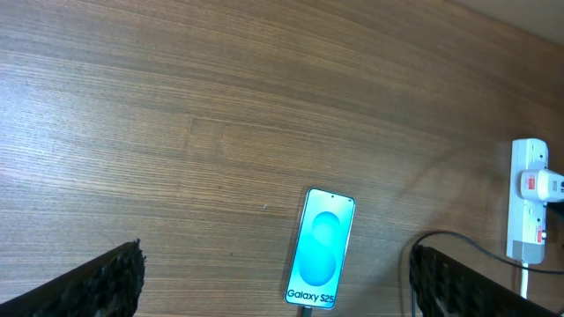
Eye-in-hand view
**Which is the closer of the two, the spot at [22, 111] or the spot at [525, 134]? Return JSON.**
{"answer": "spot at [22, 111]"}

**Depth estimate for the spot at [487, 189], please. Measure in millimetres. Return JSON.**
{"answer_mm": 473}

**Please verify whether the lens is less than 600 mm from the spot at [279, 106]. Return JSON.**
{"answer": true}

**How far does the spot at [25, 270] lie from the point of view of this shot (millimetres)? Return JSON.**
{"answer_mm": 278}

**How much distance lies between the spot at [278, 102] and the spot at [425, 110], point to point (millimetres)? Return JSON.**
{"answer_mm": 240}

